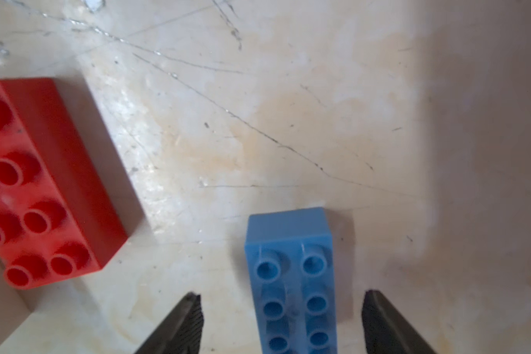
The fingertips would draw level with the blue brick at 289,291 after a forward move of 0.7 centimetres.
